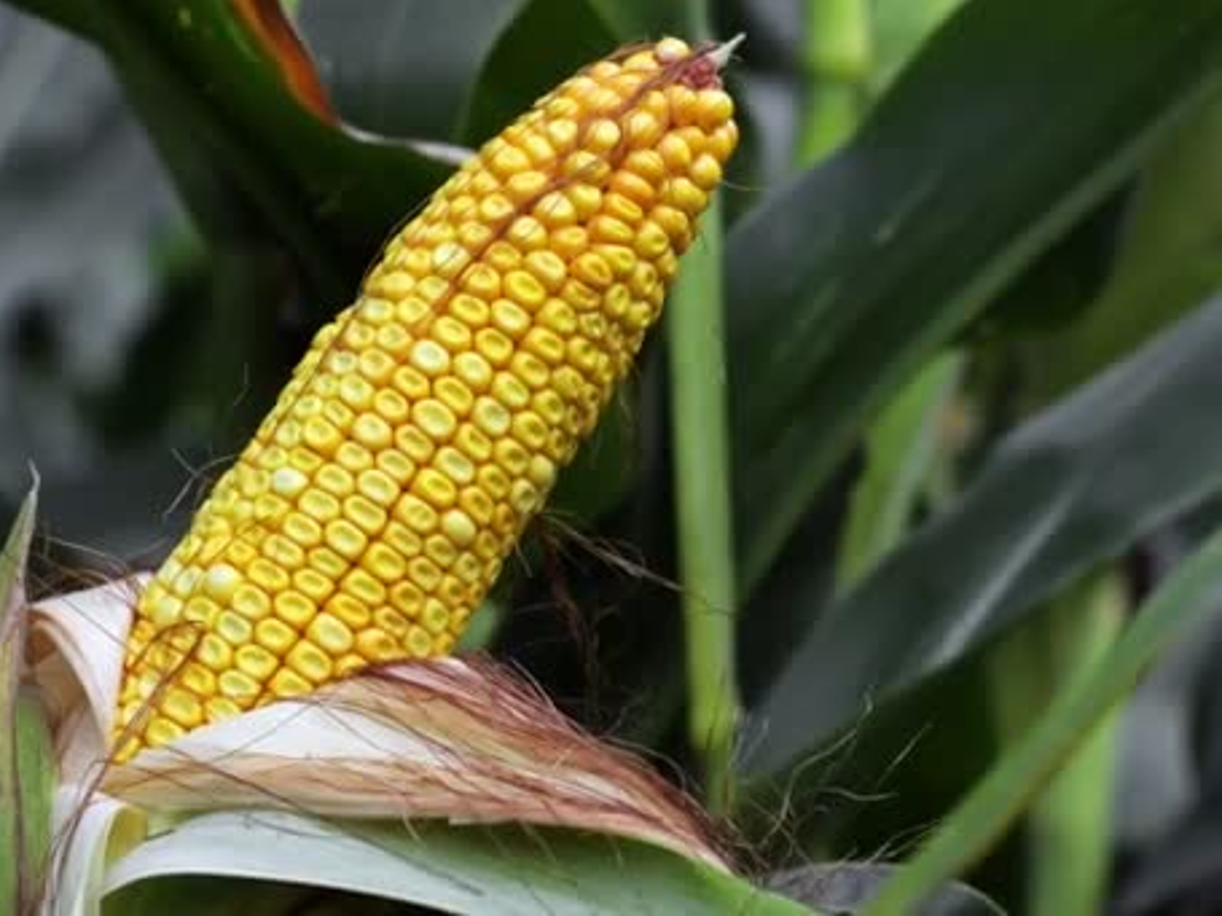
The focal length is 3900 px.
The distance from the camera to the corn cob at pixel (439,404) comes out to seventy-five centimetres.
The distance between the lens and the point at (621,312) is seventy-six centimetres.
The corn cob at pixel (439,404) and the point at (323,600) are four centimetres apart.
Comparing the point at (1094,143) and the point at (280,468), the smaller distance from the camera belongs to the point at (280,468).
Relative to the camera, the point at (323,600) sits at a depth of seventy-five centimetres.
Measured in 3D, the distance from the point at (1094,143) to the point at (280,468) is twenty-nine centimetres.
